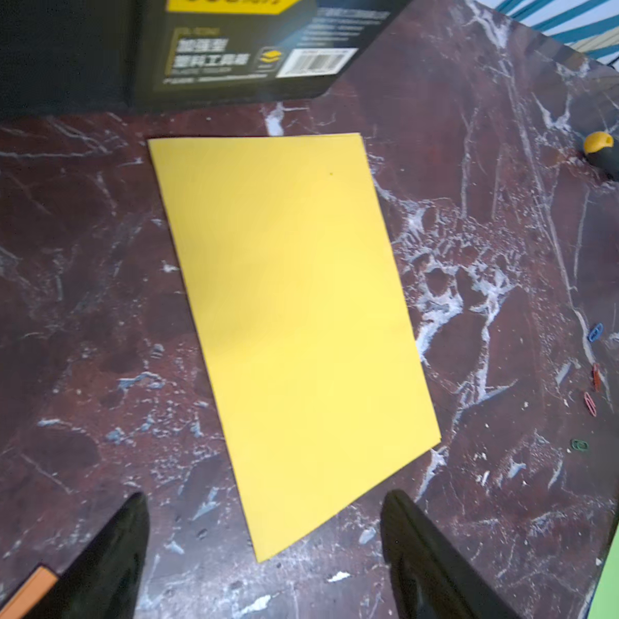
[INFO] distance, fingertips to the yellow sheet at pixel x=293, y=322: 11.8 cm
